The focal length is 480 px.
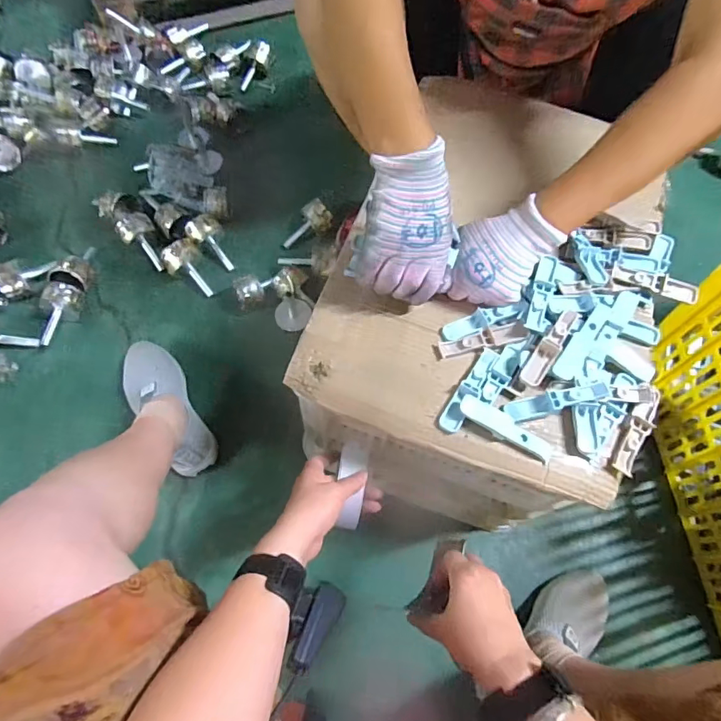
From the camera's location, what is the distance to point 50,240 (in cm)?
92.7

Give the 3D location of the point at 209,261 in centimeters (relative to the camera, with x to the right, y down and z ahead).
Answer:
(-27.4, -18.0, 88.0)

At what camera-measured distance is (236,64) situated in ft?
3.644

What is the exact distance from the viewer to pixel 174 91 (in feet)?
3.403

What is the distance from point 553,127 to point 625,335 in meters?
0.353

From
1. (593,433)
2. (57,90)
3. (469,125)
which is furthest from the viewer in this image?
(57,90)

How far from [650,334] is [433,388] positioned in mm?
245

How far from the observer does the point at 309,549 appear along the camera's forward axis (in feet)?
1.464

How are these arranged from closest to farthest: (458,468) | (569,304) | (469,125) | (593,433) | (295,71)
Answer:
1. (593,433)
2. (569,304)
3. (458,468)
4. (469,125)
5. (295,71)

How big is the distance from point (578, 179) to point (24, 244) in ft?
3.079

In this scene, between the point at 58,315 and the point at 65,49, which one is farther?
the point at 65,49

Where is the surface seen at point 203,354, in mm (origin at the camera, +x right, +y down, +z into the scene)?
(-274, -9, 844)

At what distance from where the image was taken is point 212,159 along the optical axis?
3.214ft

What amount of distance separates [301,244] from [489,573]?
70.7 cm

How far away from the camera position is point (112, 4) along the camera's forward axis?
107.0 cm

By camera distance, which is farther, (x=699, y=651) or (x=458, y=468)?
(x=699, y=651)

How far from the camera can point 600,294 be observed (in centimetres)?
52.3

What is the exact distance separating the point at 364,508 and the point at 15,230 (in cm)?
83.2

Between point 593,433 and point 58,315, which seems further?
point 58,315

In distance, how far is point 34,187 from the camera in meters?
0.937

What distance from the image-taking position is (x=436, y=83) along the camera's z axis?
69.6 cm

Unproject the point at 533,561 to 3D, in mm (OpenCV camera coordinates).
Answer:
(262, 305, 715)

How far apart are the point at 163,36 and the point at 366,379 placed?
1065 millimetres
